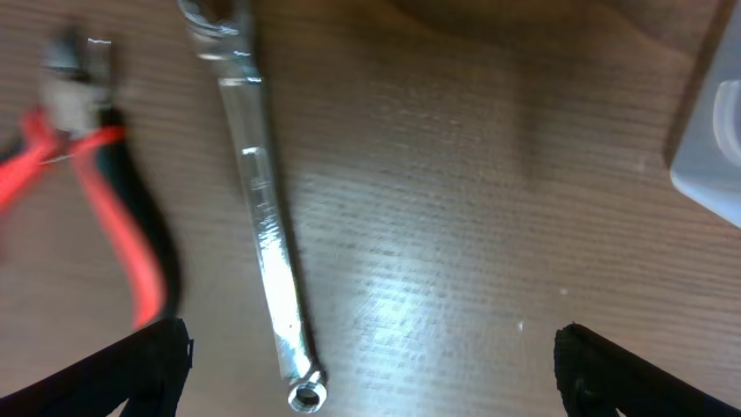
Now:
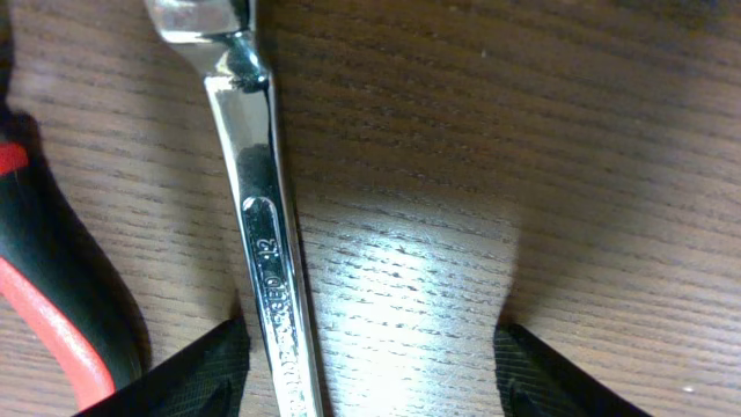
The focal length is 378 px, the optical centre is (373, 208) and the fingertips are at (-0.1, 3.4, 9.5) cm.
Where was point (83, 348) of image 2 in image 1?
[144, 263]
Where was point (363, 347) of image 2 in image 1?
[326, 263]
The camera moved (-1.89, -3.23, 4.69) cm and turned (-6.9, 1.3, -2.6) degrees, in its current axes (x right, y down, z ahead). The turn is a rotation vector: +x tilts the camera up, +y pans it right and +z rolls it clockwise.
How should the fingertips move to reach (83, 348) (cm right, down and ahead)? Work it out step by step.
In image 1: (144, 263)
Lens distortion: small
Corrected for the turn = (144, 263) rotated by (6.9, -1.3, 2.6) degrees = (133, 207)
Disparity in y = 207 − 348 = -141 px
Pixels from centre = 207 − 208 = -1 px
Depth = (focal length × move down − pixels from centre × move ahead) ÷ disparity = (378 × (-3.23) − (-1) × 4.69) ÷ (-141) = (-1220.94 − (-4.69)) ÷ (-141) = -1216.25 ÷ (-141) = 8.6 cm
Right of the camera = (x − centre x) × depth ÷ focal length = (83 − 373) × 8.6 ÷ 378 = -6.6 cm
Down from the camera = (y − centre y) × depth ÷ focal length = (348 − 208) × 8.6 ÷ 378 = 3.2 cm
From the fingertips = (right, down, depth) − fingertips = (-6.6, 3.2, 8.6) − (-0.1, 3.4, 9.5) = (-6.5, -0.2, -0.9) cm
Between the fingers? no
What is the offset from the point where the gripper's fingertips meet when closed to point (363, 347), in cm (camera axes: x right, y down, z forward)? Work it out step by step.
In image 1: (326, 263)
Lens distortion: small
Corrected for the turn = (326, 263) rotated by (6.9, -1.3, 2.6) degrees = (316, 215)
Disparity in y = 215 − 347 = -132 px
Pixels from centre = 215 − 208 = 7 px
Depth = (focal length × move down − pixels from centre × move ahead) ÷ disparity = (378 × (-3.23) − 7 × 4.69) ÷ (-132) = (-1220.94 − 32.83) ÷ (-132) = -1253.77 ÷ (-132) = 9.5 cm
Right of the camera = (x − centre x) × depth ÷ focal length = (363 − 373) × 9.5 ÷ 378 = -0.3 cm
Down from the camera = (y − centre y) × depth ÷ focal length = (347 − 208) × 9.5 ÷ 378 = 3.5 cm
From the fingertips = (right, down, depth) − fingertips = (-0.3, 3.5, 9.5) − (-0.1, 3.4, 9.5) = (-0.2, 0.1, 0.0) cm
Between the fingers? yes
